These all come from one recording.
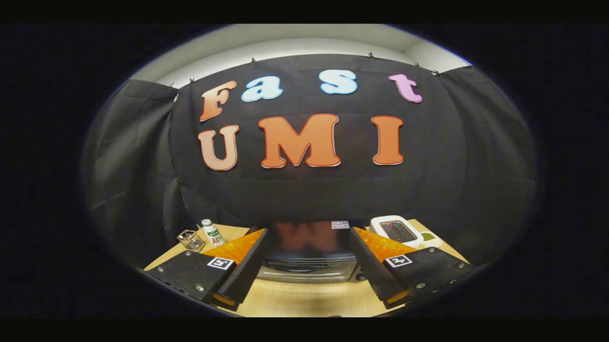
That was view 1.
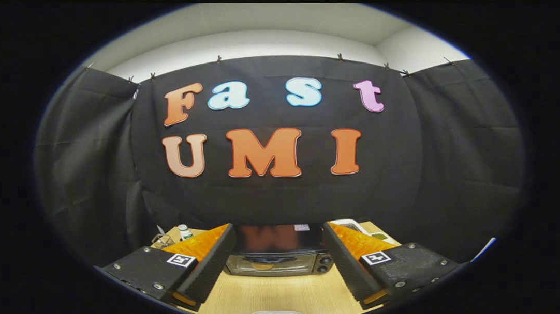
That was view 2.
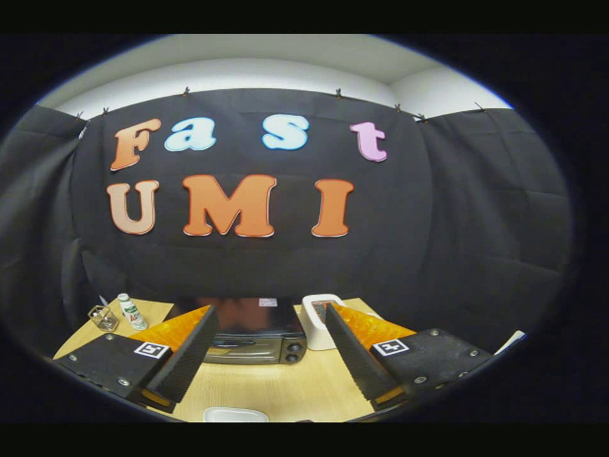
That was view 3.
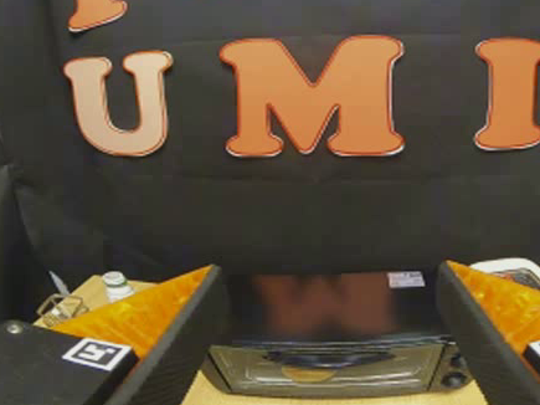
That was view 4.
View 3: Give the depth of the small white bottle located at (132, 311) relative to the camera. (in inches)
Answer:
18.6 in
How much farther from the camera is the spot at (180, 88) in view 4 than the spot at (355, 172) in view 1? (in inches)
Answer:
6.0 in
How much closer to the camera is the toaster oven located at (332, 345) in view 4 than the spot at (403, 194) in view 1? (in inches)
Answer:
9.0 in
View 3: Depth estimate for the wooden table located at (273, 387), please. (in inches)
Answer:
15.5 in
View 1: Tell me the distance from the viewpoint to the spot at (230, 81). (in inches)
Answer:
31.3 in
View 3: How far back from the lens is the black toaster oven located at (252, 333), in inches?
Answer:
17.5 in
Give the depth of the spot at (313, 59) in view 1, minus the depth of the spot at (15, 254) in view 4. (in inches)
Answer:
-12.9 in
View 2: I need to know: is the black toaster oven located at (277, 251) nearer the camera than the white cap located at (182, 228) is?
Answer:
yes
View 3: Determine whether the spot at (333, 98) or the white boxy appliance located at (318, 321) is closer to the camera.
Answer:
the white boxy appliance located at (318, 321)
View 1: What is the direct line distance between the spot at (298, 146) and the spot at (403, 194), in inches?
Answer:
25.2 in
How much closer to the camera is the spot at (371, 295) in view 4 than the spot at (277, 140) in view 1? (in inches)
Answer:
6.1 in
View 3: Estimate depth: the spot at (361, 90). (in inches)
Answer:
41.2 in
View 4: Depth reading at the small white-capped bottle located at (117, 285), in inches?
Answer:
28.0 in
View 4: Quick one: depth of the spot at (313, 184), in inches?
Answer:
36.0 in
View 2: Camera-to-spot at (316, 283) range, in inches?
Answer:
17.0 in
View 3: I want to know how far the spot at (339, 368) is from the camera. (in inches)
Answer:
19.4 in
